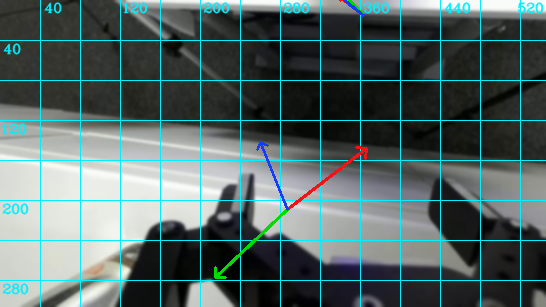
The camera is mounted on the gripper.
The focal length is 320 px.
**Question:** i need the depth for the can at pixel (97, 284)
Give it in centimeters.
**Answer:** about 24.0 centimeters

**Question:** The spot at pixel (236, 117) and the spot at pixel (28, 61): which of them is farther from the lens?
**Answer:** the spot at pixel (28, 61)

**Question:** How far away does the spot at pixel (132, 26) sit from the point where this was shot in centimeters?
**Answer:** about 129.1 centimeters

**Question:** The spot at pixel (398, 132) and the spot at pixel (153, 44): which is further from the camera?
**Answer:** the spot at pixel (153, 44)

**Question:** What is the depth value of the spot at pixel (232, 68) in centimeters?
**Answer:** about 117.9 centimeters

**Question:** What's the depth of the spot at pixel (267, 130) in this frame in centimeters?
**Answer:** about 117.9 centimeters

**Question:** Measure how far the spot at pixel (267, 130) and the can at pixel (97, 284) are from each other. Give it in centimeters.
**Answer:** about 96.4 centimeters

